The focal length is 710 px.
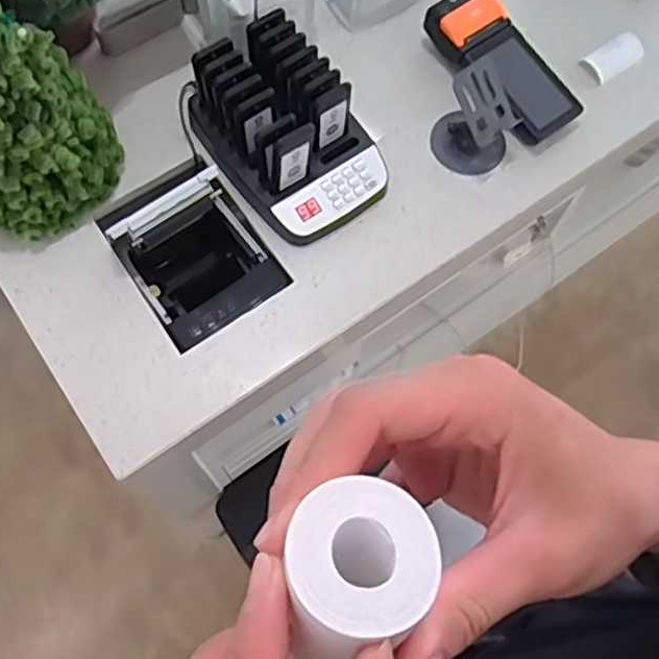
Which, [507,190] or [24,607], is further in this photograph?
[24,607]

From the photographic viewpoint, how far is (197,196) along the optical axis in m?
0.721

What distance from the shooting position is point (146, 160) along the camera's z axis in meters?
0.798

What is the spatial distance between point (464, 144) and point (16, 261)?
506mm

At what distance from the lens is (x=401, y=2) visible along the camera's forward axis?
85.4 cm

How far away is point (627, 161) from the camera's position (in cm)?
125.3

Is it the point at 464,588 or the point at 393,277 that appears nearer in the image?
the point at 464,588

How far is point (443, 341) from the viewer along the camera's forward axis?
1090 millimetres

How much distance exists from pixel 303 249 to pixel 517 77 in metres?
0.313

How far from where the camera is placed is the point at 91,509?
55.64 inches

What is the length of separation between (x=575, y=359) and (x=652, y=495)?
3.734 ft

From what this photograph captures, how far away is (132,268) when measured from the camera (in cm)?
76.6

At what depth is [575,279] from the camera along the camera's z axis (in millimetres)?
1484

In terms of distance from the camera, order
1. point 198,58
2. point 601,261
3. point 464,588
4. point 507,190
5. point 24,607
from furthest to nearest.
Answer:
point 601,261, point 24,607, point 507,190, point 198,58, point 464,588

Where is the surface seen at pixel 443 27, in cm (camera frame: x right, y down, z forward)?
(13.2, -34.8, 81.0)

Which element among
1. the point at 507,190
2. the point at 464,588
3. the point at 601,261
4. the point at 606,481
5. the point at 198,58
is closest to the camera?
the point at 464,588

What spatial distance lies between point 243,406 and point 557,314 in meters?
0.778

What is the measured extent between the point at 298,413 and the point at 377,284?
313 mm

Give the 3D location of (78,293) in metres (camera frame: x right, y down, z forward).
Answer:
(-0.261, -0.038, 0.739)

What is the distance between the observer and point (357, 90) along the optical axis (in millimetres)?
853

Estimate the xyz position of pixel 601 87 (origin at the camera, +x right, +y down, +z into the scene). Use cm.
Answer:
(32.3, -28.8, 83.9)

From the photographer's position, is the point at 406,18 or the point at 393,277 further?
the point at 406,18

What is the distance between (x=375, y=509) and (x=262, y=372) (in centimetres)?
52.7
